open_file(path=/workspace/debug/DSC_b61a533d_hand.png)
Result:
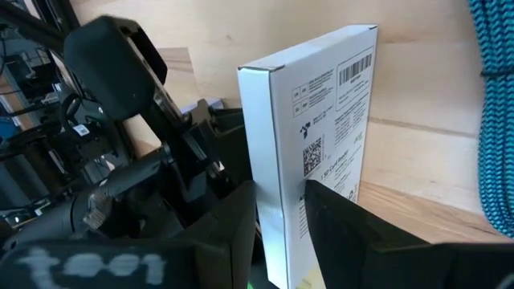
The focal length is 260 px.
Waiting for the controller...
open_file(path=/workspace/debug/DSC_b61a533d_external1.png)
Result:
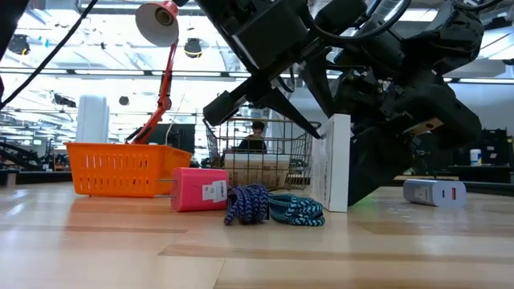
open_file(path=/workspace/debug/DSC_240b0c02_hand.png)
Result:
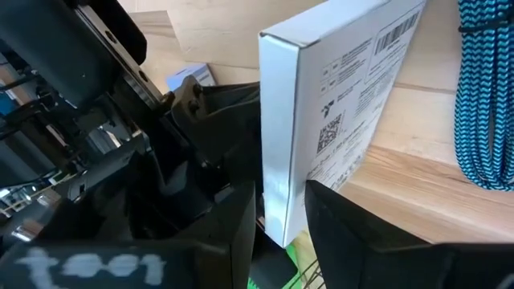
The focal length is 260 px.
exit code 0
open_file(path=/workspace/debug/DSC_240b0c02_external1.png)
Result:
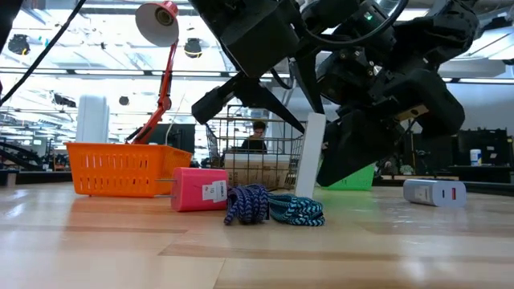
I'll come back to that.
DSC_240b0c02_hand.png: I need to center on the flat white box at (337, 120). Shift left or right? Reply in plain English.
The flat white box at (337, 120) lies to the gripper's right.
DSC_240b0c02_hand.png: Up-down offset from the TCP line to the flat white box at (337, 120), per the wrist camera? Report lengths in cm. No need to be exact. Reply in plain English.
Relative to where the jaws point in the wrist view, the flat white box at (337, 120) is 3 cm up.
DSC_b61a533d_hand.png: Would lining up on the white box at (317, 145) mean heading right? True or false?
True
